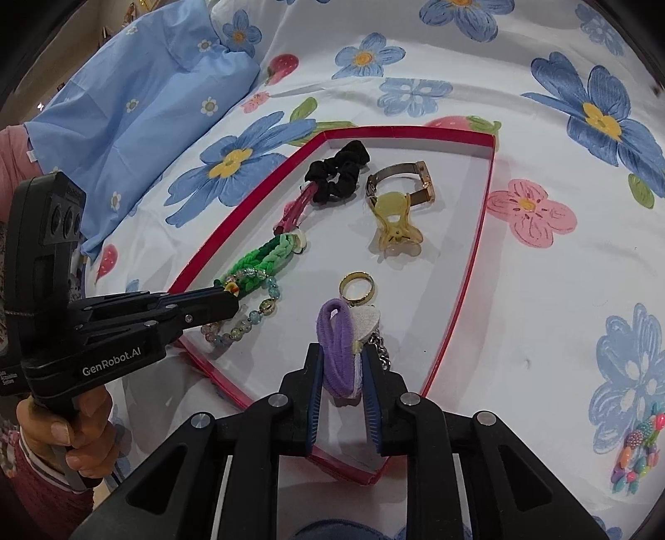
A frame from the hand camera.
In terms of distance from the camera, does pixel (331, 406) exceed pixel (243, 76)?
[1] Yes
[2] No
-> 2
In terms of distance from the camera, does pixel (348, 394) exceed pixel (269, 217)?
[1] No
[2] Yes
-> 1
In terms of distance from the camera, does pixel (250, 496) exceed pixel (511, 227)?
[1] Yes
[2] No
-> 2
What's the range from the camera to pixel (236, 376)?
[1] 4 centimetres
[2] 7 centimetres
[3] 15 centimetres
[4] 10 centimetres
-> 3
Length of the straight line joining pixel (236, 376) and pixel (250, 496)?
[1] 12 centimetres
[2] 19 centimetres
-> 1
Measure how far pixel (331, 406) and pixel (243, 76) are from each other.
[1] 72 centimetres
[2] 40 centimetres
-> 1
